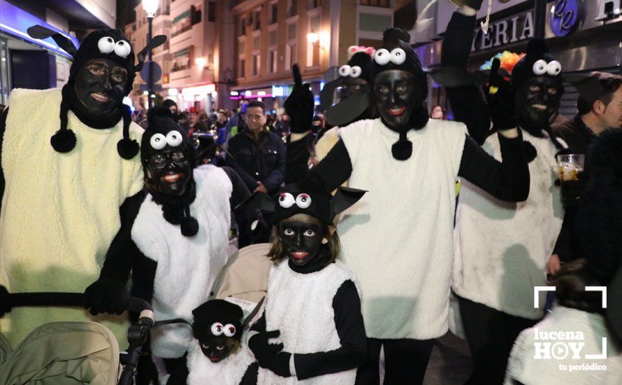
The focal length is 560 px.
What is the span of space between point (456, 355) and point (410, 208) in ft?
7.94

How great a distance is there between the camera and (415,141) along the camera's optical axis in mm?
2445

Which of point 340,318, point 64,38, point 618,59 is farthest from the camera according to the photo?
point 618,59

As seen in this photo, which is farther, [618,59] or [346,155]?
[618,59]

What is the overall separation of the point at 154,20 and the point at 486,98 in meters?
60.7

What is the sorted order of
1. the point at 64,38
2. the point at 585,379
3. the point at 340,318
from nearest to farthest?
the point at 585,379 < the point at 340,318 < the point at 64,38

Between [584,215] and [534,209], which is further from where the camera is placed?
[534,209]

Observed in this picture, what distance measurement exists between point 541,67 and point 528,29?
9.63 metres

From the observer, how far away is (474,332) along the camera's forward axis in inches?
113

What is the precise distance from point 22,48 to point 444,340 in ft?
32.2

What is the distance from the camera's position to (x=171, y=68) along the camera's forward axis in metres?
51.5

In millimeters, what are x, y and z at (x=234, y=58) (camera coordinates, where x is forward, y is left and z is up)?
(38344, 5231, 9149)

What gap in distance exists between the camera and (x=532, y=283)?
2787 millimetres

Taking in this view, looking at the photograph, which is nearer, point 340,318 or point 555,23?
point 340,318

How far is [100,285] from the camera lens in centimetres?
230

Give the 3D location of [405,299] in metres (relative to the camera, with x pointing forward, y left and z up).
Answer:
(2.42, -0.41, -0.46)

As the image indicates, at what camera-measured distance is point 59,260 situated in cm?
253

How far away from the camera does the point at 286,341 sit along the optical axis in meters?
2.36

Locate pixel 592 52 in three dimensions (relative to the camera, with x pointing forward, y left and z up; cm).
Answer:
(995, -500, 247)

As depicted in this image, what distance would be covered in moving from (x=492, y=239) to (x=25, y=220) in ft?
7.24

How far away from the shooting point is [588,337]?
1.57 metres

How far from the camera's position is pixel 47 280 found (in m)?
2.54

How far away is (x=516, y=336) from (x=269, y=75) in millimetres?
30618
